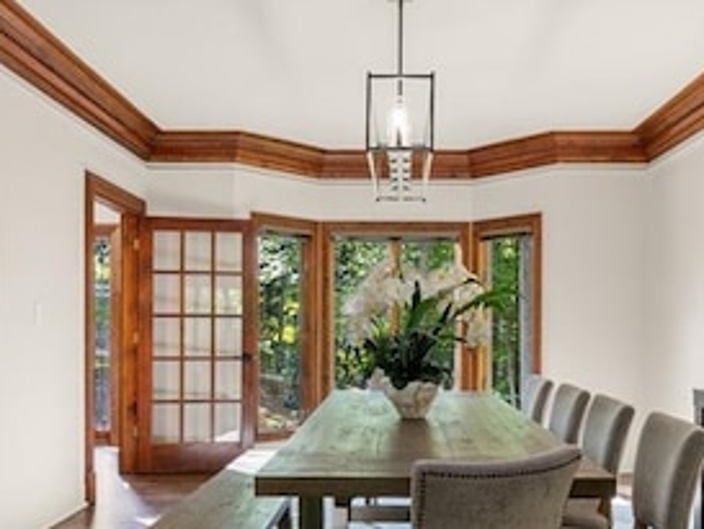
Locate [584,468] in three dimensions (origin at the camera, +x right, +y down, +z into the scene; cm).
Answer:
(69, 60, 215)

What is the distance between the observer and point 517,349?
6.16m

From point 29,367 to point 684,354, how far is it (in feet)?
13.6

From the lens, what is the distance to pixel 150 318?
581 cm

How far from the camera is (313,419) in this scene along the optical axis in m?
3.02

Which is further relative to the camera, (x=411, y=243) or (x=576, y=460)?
(x=411, y=243)

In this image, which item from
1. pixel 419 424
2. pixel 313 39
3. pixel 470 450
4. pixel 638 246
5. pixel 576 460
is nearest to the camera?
pixel 576 460

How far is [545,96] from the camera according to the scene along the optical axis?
16.1 feet

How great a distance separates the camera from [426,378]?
2.92m

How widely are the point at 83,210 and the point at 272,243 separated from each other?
1778 millimetres

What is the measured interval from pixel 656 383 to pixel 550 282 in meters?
1.10

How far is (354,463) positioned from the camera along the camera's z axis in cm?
212

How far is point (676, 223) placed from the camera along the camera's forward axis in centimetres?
529

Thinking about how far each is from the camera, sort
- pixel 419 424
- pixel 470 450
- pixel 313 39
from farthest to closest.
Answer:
pixel 313 39 > pixel 419 424 > pixel 470 450

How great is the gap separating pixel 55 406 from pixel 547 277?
367 centimetres

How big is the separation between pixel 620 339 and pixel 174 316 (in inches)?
136

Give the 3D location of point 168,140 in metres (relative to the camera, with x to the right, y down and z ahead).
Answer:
(-1.38, -0.92, 5.93)

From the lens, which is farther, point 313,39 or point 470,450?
point 313,39

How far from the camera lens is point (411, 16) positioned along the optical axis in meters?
3.66

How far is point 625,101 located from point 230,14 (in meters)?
2.71

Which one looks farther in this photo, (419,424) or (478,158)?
(478,158)

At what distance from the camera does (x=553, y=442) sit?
2.52 metres

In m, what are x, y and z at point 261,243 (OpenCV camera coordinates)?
(-0.73, -0.15, 6.30)
